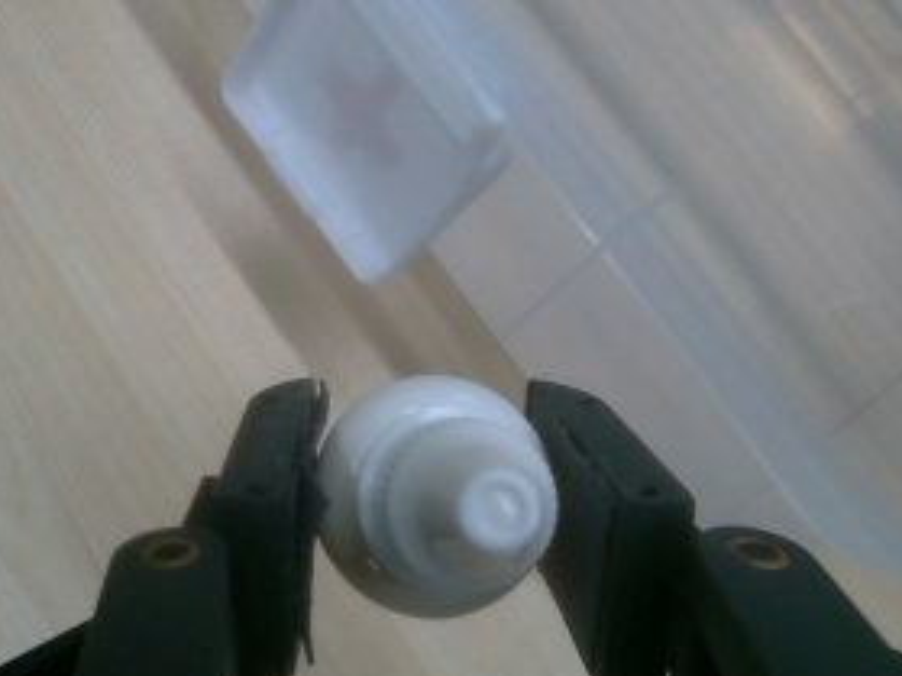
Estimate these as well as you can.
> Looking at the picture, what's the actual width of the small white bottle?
roughly 26 mm
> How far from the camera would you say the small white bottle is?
roughly 75 mm
